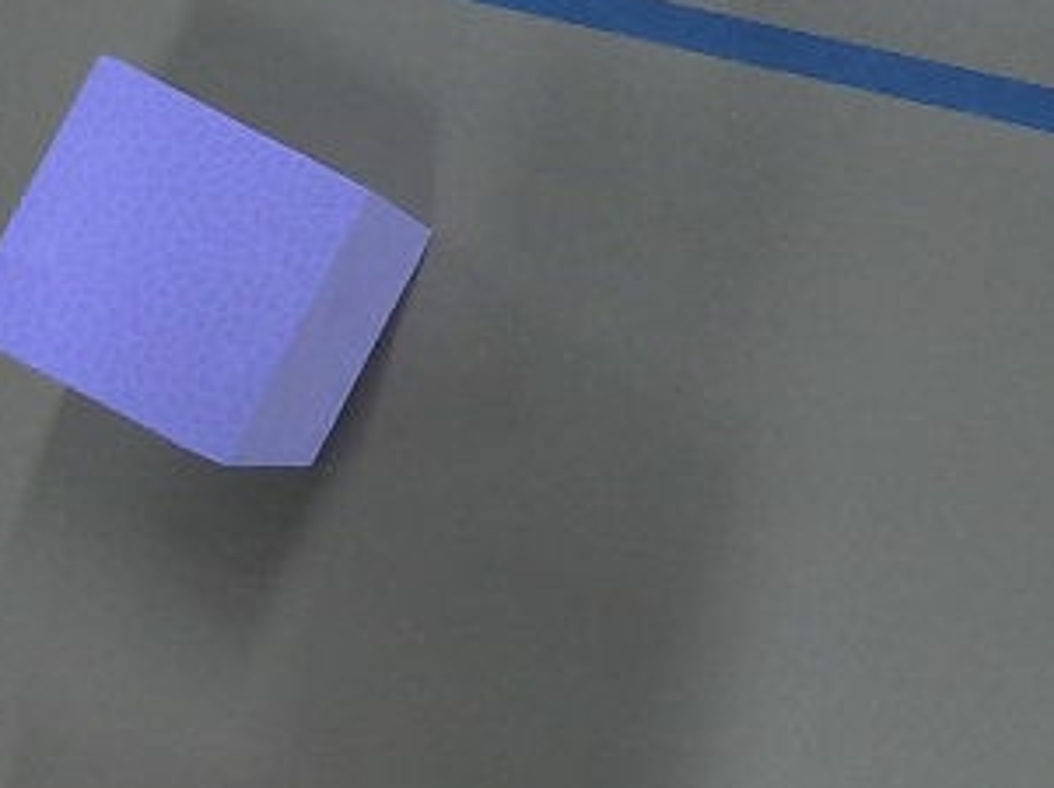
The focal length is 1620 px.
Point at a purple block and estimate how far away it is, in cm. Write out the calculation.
Position in the image: (187, 267)
Opposite edges: (29, 189), (361, 362)
Size in pixels = √((361 - 29)² + (362 - 189)²) = 374 px
Real size ≈ 7.7 cm
Depth = focal length · real size / size in pixels = 1620 · 7.7 / 374 = 33.4 cm
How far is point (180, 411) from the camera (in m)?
0.313
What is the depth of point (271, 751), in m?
0.367
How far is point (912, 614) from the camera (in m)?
0.366
